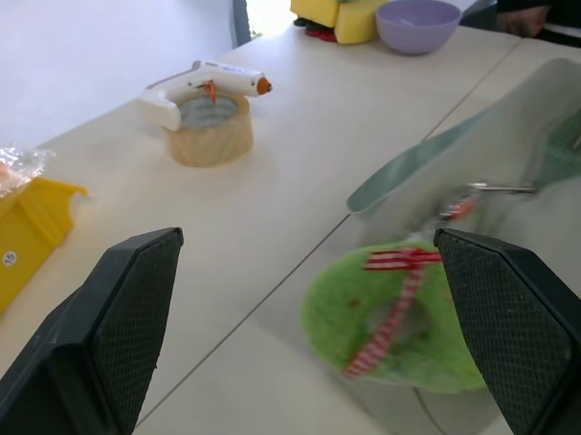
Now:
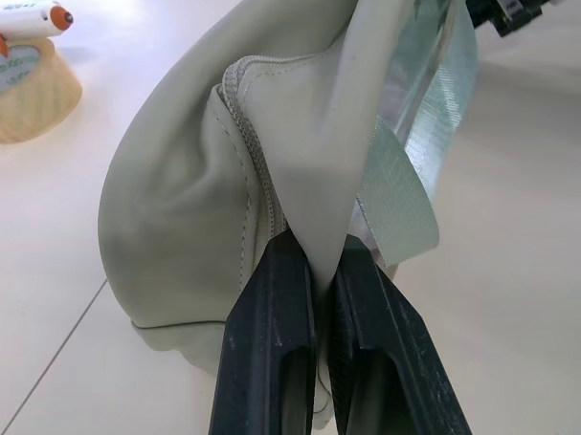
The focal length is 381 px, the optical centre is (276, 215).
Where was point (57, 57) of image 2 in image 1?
[249, 114]
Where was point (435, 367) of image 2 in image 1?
on the gripper
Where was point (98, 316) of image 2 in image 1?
[247, 331]
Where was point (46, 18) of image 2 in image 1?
[253, 84]
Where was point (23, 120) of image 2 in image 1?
[208, 153]
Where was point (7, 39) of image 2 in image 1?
[216, 90]
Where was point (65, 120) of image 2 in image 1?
[237, 161]
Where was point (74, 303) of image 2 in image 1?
[228, 313]
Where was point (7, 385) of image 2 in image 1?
[167, 360]
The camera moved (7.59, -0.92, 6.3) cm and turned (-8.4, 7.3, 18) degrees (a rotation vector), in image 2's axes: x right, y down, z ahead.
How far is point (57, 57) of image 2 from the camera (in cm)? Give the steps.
Same point in image 1: (249, 114)
Lens distortion: small
Corrected for the turn = (249, 114) rotated by (8.4, -7.3, -18) degrees = (156, 72)
Parallax in x = 156 − 57 = 99 px
Pixels from centre = 156 − 276 = -120 px
Depth = (focal length × move right − pixels from centre × move ahead) ÷ parallax = (381 × 7.59 − (-120) × 6.3) ÷ 99 = (2891.79 − (-756)) ÷ 99 = 3647.79 ÷ 99 = 36.8 cm
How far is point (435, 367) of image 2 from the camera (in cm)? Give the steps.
Same point in image 1: it moves with the camera, so can't triangulate
Estimated depth ≈ 6.0 cm
